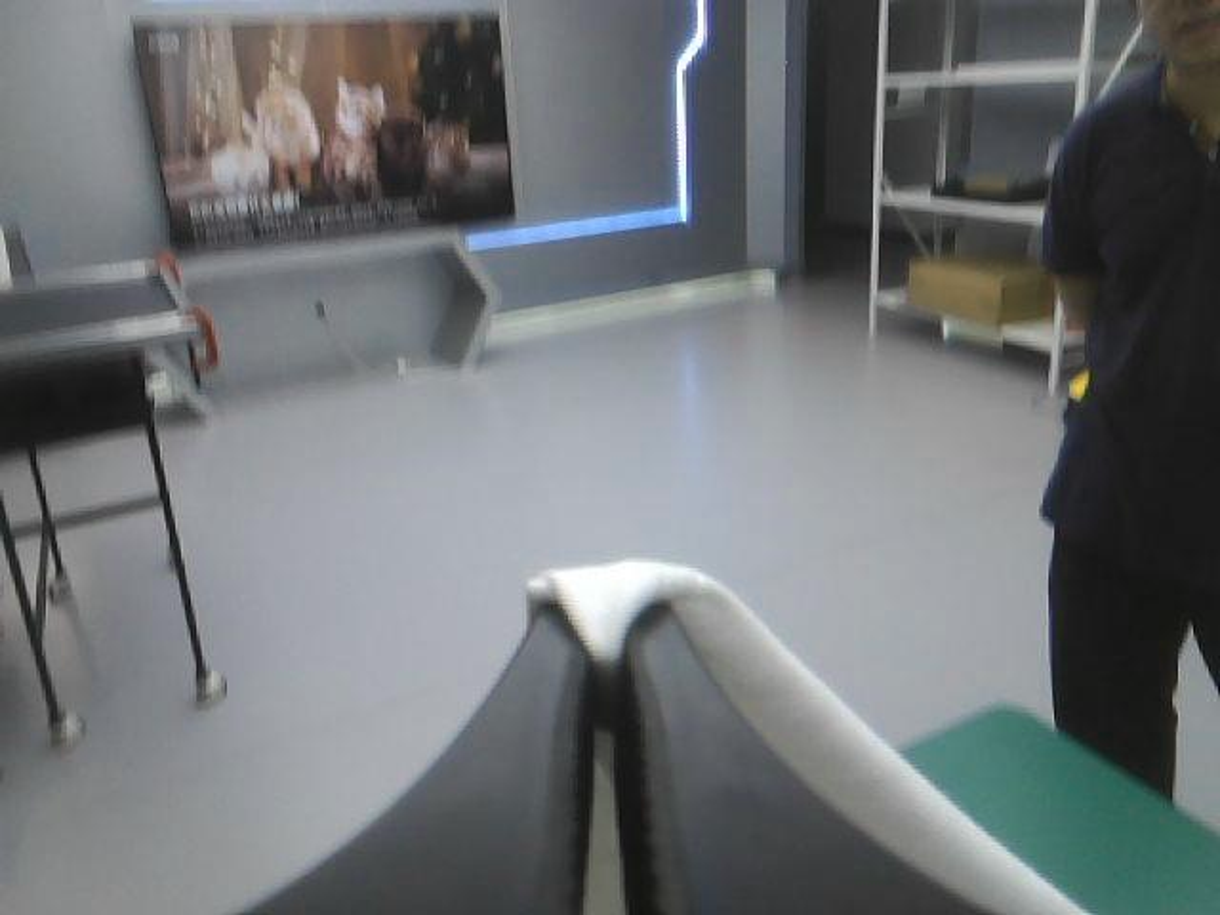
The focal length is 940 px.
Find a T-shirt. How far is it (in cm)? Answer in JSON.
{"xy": [1133, 214], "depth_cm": 100.8}
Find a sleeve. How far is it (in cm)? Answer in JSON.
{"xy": [1070, 237], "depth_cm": 110.6}
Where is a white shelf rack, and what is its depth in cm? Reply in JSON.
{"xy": [1049, 334], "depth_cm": 450.3}
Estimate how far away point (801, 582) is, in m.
2.808
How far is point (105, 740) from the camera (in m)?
2.330
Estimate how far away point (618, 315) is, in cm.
605.6
